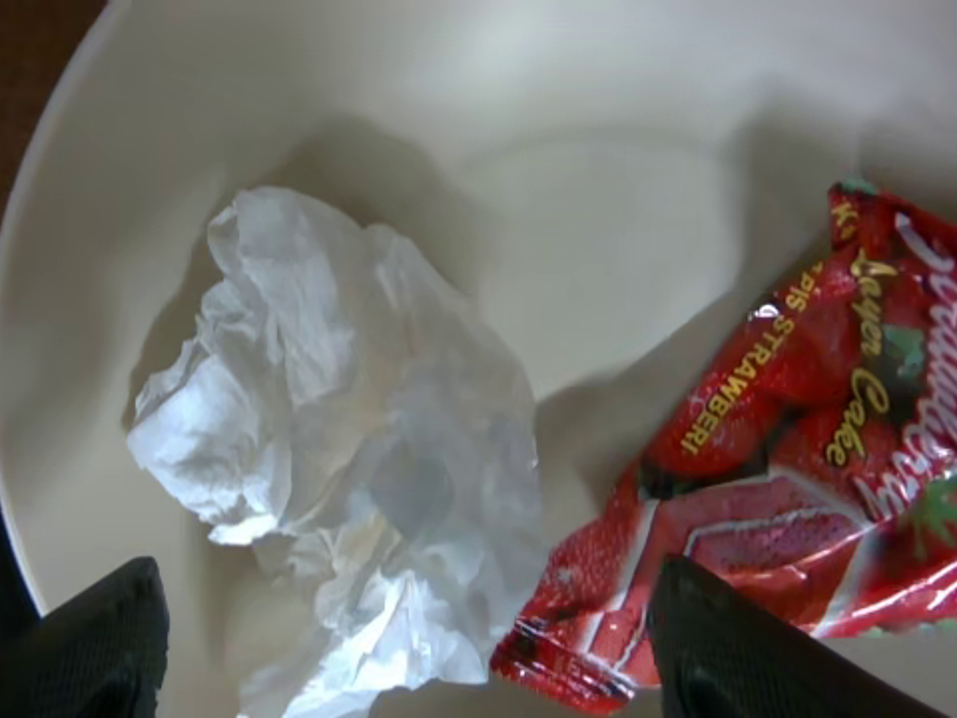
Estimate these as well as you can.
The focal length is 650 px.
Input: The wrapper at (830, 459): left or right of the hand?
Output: right
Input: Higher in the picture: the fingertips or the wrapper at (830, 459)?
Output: the wrapper at (830, 459)
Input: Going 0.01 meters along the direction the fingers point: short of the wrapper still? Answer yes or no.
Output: yes
